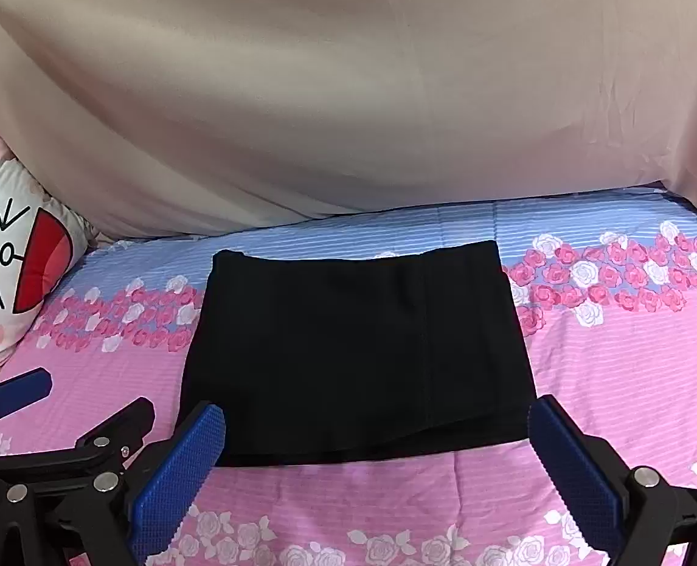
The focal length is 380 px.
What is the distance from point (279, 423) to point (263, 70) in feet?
0.95

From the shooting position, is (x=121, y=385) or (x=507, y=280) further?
(x=121, y=385)

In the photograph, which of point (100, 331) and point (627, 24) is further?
point (100, 331)

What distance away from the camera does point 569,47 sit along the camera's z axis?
0.23m

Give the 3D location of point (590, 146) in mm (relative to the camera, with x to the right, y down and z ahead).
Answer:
(247, -144, 307)

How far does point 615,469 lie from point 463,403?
187 mm

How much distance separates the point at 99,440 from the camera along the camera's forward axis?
0.11 metres

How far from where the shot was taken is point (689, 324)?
0.27 meters

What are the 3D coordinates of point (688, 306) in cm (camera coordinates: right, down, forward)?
(37.2, 2.3, 28.2)

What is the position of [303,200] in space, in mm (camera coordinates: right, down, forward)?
(-56, -102, 451)

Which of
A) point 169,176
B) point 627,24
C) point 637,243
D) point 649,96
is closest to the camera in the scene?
point 627,24

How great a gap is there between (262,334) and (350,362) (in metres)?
0.09

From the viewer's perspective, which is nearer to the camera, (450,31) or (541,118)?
(450,31)

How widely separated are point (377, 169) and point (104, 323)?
0.44 meters

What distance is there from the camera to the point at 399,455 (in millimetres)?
268

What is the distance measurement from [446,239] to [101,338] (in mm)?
484

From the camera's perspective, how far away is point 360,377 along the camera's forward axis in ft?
0.92

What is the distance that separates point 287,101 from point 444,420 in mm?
288

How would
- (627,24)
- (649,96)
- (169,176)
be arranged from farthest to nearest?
1. (169,176)
2. (649,96)
3. (627,24)

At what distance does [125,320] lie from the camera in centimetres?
45.8

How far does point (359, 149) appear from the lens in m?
0.34

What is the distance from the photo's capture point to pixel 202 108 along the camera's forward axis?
12.16 inches

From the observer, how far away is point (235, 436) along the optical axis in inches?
10.52
